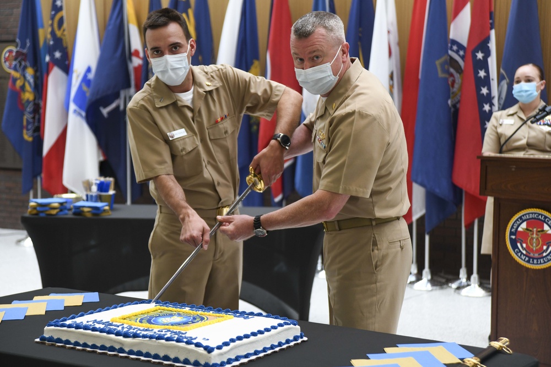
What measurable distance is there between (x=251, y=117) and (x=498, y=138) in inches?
87.8

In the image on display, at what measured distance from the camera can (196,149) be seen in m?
2.49

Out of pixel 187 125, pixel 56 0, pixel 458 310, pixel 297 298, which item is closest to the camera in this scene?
pixel 187 125

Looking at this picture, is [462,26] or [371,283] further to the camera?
[462,26]

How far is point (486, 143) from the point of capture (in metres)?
4.58

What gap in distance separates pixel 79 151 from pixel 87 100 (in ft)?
1.75

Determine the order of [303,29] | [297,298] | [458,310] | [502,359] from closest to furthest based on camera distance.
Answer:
[502,359] < [303,29] < [297,298] < [458,310]

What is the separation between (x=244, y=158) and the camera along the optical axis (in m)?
5.66

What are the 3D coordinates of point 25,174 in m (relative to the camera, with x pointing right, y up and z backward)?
(-2.70, 0.10, -6.62)

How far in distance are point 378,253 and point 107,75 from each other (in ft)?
14.8

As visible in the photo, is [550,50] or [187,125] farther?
[550,50]

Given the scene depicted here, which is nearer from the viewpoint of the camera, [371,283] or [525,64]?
[371,283]

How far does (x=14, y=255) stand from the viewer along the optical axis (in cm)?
641

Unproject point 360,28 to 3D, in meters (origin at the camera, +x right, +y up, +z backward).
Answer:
(0.73, 1.34, -5.30)

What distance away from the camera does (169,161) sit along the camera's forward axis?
2426 millimetres

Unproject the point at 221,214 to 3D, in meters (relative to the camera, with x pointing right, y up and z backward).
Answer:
(-0.22, -0.13, -2.53)

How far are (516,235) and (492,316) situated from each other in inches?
17.3

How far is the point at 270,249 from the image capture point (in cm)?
369

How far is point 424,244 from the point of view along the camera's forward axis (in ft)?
18.3

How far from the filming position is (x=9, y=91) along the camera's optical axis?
6.75 meters

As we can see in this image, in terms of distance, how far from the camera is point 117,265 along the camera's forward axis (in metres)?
3.69

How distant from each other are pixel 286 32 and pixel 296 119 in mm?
3168

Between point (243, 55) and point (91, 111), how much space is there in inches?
65.1
